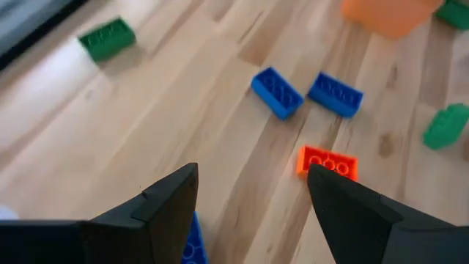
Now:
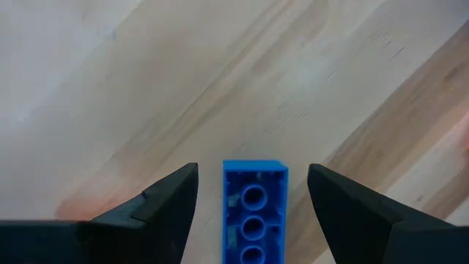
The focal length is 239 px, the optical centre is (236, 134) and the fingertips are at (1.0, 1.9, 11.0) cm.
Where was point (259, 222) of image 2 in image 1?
[191, 244]
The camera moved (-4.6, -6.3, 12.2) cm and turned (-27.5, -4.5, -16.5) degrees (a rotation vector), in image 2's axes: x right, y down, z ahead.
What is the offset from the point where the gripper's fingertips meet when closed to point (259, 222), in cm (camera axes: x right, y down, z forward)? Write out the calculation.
Same point in image 1: (191, 244)
Lens distortion: small
Corrected for the turn = (191, 244) rotated by (27.5, 4.5, 16.5) degrees = (202, 110)
Shift in y = 110 - 222 = -112 px
Pixels from centre = 110 - 134 = -24 px
Depth = (focal length * move down - pixels from centre * move ahead) / shift = (239 * (-6.3) - (-24) * 12.2) / (-112) = (-1505.7 - (-292.8)) / (-112) = -1212.9 / (-112) = 10.8 cm
Right of the camera = (x - centre x) * depth / focal length = (259 - 236) * 10.8 / 239 = 1.0 cm
Down from the camera = (y - centre y) * depth / focal length = (222 - 134) * 10.8 / 239 = 4.0 cm
Offset = (right, down, depth) - fingertips = (1.0, 4.0, 10.8) - (1.0, 1.9, 11.0) = (0.0, 2.1, -0.2) cm
Is that point where the fingertips would close? no
